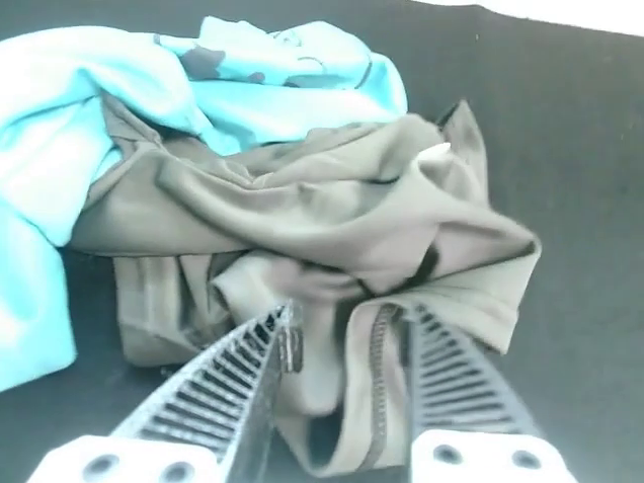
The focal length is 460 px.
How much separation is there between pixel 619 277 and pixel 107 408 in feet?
0.80

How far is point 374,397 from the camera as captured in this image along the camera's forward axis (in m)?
0.14

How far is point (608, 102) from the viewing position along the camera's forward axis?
315mm

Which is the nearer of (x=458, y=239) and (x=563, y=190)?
(x=458, y=239)

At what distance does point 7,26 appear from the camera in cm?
31.3

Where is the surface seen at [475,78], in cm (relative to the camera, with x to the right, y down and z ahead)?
(10.8, -11.4, 31.9)

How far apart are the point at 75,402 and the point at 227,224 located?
9.5 cm

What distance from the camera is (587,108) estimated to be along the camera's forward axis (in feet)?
1.01

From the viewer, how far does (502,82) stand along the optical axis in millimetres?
319

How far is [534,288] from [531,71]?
18.6cm

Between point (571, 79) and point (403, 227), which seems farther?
point (571, 79)

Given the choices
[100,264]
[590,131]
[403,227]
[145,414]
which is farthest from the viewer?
[590,131]

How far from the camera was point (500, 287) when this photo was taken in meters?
0.16

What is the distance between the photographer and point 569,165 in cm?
27.6

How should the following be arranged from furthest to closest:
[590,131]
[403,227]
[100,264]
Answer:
[590,131] > [100,264] > [403,227]

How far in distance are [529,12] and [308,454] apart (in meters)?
0.39

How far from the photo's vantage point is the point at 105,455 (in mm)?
71

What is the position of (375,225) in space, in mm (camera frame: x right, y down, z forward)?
(18, -6, 154)

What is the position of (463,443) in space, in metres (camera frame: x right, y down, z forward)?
(0.023, 0.032, 0.073)

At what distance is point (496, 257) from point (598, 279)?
0.333ft

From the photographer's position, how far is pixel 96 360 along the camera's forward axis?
0.622 feet

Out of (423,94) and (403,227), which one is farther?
(423,94)

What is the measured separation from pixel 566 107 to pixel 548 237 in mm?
119
